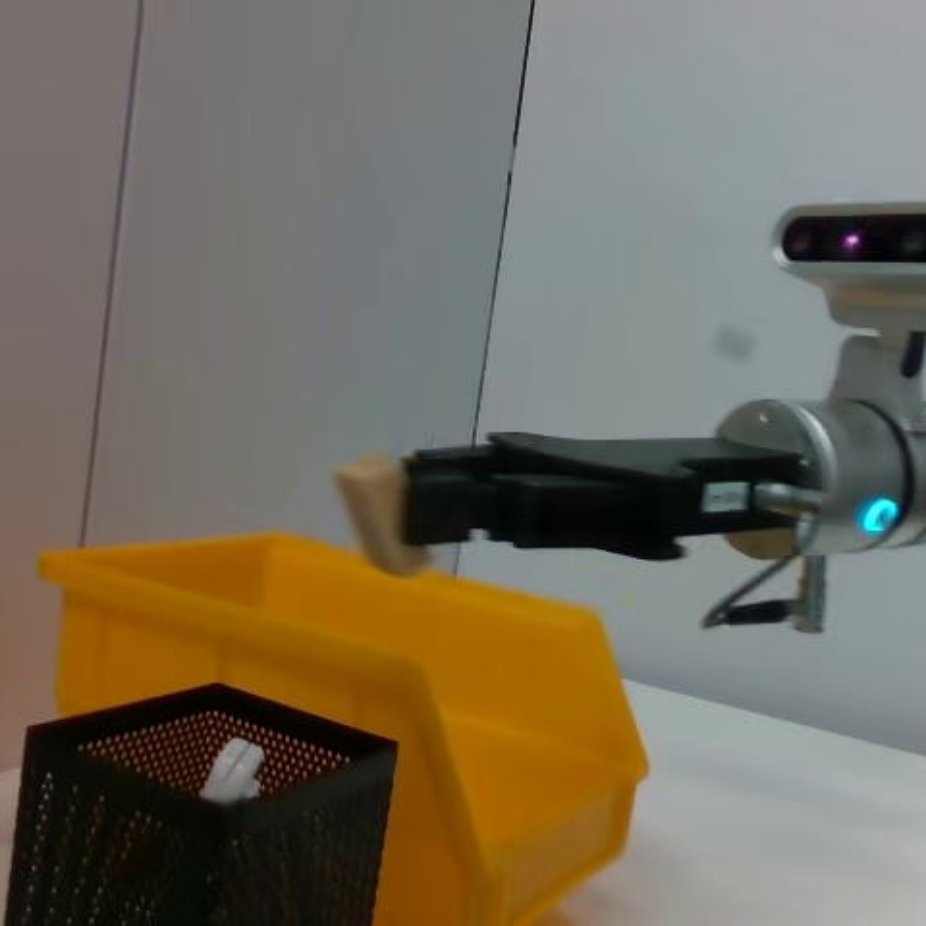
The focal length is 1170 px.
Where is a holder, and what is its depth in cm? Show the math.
Pixel: (190, 820)
Edges: (18, 805), (388, 805)
Size in the image = 388 - 18 = 370 px
Actual size: about 9.7 cm
Distance from the camera = focal length * actual size / size in the image = 1170 * 9.7 / 370 = 30.7 cm
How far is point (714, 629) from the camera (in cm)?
90.4
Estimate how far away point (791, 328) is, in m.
0.88
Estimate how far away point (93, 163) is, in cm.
55.5
